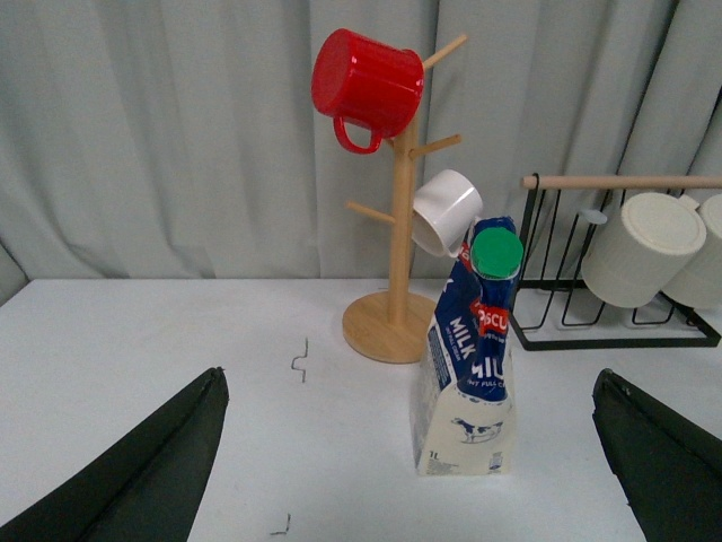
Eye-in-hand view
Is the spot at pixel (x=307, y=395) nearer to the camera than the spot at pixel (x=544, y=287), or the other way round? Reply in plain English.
The spot at pixel (x=307, y=395), it seems.

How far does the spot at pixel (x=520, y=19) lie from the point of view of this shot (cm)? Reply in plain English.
Approximately 42.2 cm.

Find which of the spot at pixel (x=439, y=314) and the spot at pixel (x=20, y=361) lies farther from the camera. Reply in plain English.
It's the spot at pixel (x=20, y=361).

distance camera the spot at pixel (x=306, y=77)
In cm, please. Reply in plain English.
That's 46.5 cm.

